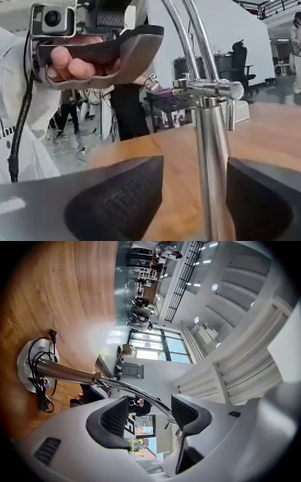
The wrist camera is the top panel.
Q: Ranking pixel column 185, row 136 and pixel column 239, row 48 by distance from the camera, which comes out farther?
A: pixel column 239, row 48
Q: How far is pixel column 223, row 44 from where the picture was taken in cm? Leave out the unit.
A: 337
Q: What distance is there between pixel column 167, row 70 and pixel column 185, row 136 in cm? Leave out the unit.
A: 243
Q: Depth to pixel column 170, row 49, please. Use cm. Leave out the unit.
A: 288
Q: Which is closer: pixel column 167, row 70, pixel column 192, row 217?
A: pixel column 192, row 217
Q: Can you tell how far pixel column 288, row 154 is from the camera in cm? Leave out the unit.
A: 36
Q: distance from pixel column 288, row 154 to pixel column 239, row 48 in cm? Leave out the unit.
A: 254
